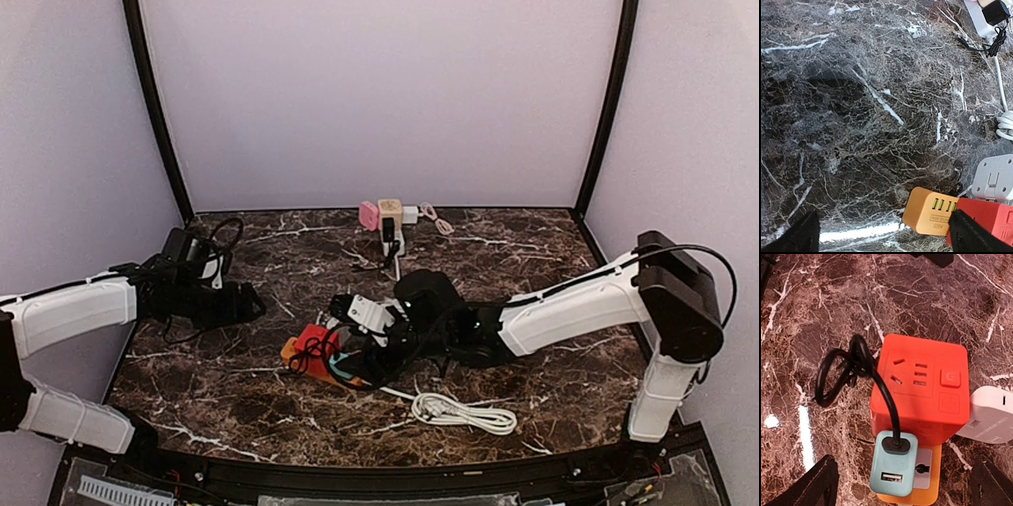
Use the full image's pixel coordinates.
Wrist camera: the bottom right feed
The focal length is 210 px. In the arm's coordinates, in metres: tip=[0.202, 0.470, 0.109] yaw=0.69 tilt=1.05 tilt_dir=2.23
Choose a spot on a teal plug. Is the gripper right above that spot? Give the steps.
Teal plug: at (892, 463)
Going straight down, the gripper lands at: (903, 471)
Gap right in the image ~ -0.007 m
Gap up in the image ~ 0.004 m
Image right, in the arm's axes = (cos(yaw), sin(yaw)) = (cos(0.69), sin(0.69)) = (0.771, 0.637)
Image up, in the arm's axes = (-sin(yaw), cos(yaw)) = (-0.637, 0.771)
Move = gap right * image right + gap up * image up = -0.007 * (0.771, 0.637) + 0.004 * (-0.637, 0.771) = (-0.008, -0.001) m
New position = tip + move = (0.202, 0.470) + (-0.008, -0.001) = (0.194, 0.469) m
Length of the move = sqrt((-0.008)**2 + (-0.001)**2) = 0.008 m
Lined up (within 0.02 m)? 0.008 < 0.02, so yes
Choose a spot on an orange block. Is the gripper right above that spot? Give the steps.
Orange block: at (923, 494)
Going straight down, the gripper lands at: (903, 471)
Gap right in the image ~ 0.017 m
Gap up in the image ~ -0.015 m
Image right, in the arm's axes = (cos(yaw), sin(yaw)) = (cos(0.69), sin(0.69)) = (0.771, 0.637)
Image up, in the arm's axes = (-sin(yaw), cos(yaw)) = (-0.637, 0.771)
Move = gap right * image right + gap up * image up = 0.017 * (0.771, 0.637) + (-0.015) * (-0.637, 0.771) = (0.023, -0.001) m
New position = tip + move = (0.202, 0.470) + (0.023, -0.001) = (0.225, 0.469) m
Length of the move = sqrt(0.023**2 + (-0.001)**2) = 0.023 m
Lined up (within 0.02 m)? 0.023 >= 0.02, so no
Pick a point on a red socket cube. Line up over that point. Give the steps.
Red socket cube: at (920, 387)
Going straight down, the gripper lands at: (903, 471)
Gap right in the image ~ 0.009 m
Gap up in the image ~ 0.048 m
Image right, in the arm's axes = (cos(yaw), sin(yaw)) = (cos(0.69), sin(0.69)) = (0.771, 0.637)
Image up, in the arm's axes = (-sin(yaw), cos(yaw)) = (-0.637, 0.771)
Move = gap right * image right + gap up * image up = 0.009 * (0.771, 0.637) + 0.048 * (-0.637, 0.771) = (-0.024, 0.043) m
New position = tip + move = (0.202, 0.470) + (-0.024, 0.043) = (0.178, 0.513) m
Length of the move = sqrt((-0.024)**2 + 0.043**2) = 0.049 m
Lined up already (within 0.02 m)? 0.049 >= 0.02, so no
